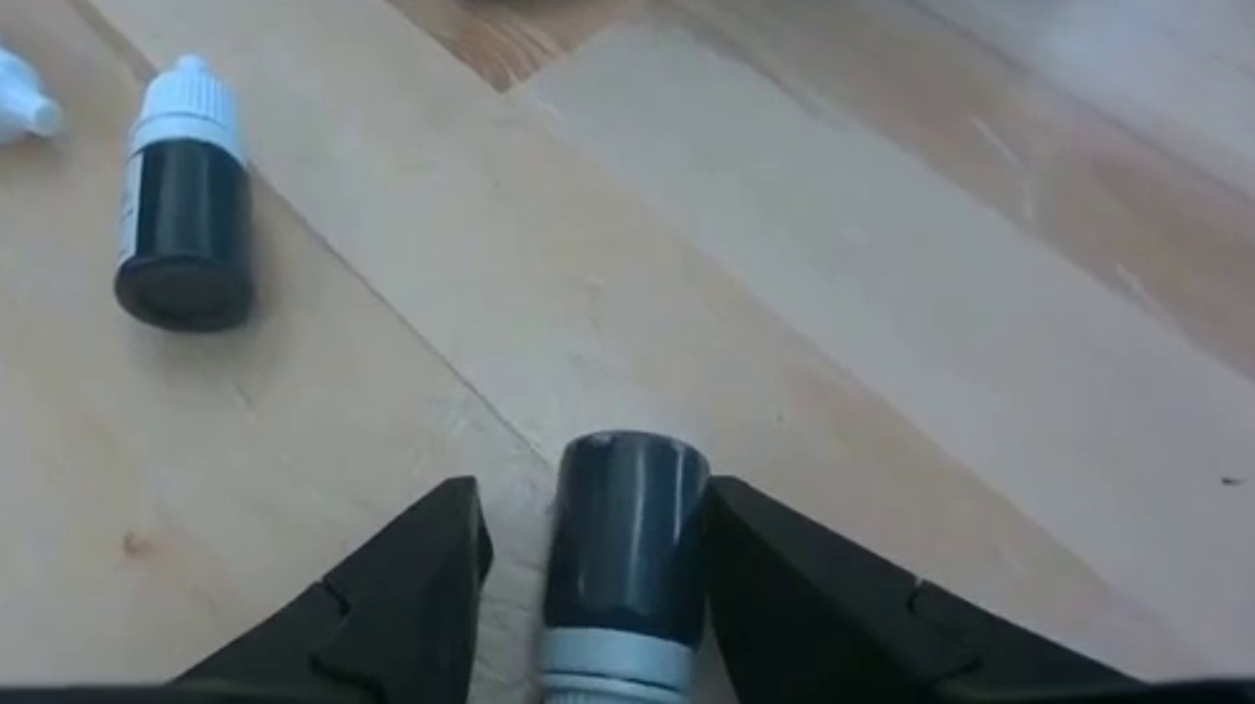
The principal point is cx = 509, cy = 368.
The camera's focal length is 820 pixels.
Measured from the camera, what are the coordinates of the dark food coloring bottle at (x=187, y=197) along x right, y down, z forward? Please use millimetres.
Answer:
-45, -24, 113
